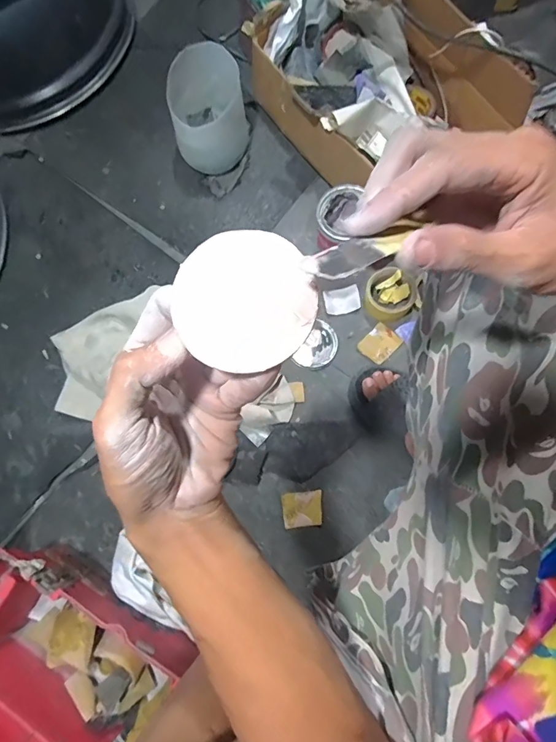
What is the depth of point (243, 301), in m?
0.185
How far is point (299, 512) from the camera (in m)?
0.710
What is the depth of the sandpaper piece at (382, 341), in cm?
76.1
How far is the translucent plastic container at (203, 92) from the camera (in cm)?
81.6
